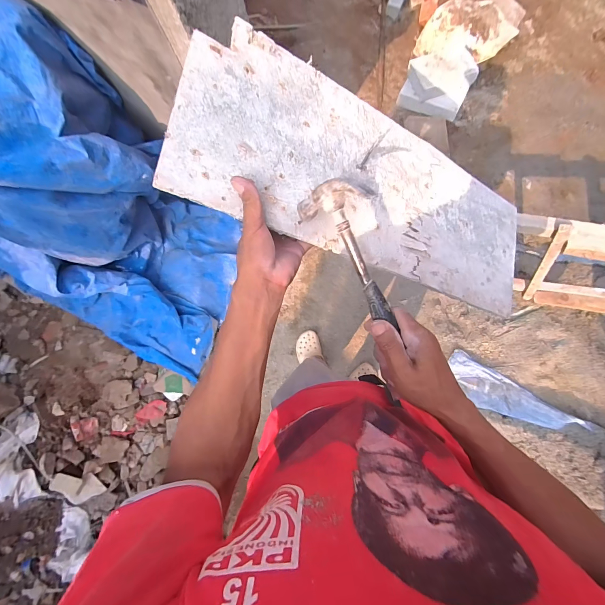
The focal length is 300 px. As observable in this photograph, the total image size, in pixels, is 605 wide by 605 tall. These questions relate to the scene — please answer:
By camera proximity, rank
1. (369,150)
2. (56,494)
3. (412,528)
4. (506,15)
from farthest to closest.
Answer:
(506,15) > (56,494) > (369,150) > (412,528)

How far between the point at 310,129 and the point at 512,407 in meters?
1.13

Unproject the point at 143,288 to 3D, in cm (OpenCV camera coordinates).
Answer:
(-64.1, -5.6, 122.5)

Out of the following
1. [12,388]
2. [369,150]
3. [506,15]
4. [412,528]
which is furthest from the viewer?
[506,15]

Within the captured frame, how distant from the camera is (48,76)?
62.0 centimetres

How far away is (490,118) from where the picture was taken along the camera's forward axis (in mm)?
1503

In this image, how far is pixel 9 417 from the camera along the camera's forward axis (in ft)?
4.02

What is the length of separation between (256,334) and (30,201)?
2.532ft

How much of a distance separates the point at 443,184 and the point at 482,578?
0.52 meters

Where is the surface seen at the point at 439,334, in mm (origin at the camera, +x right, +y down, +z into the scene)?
(573, 134, 1269)

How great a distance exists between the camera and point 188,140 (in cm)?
34.2

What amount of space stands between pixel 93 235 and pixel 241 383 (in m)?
0.91

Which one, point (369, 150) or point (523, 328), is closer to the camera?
point (369, 150)

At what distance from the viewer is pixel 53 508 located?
1.12m

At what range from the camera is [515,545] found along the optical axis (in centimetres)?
19.6

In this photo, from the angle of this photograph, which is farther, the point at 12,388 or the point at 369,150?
the point at 12,388

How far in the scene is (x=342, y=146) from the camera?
0.43m

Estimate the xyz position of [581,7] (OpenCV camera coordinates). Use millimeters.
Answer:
(1379, -1457, 1505)

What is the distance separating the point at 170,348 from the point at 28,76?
921 millimetres

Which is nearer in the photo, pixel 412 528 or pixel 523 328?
pixel 412 528

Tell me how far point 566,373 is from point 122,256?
165.7 cm

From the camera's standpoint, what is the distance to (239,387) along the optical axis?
347 mm

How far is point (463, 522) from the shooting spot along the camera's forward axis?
215 millimetres
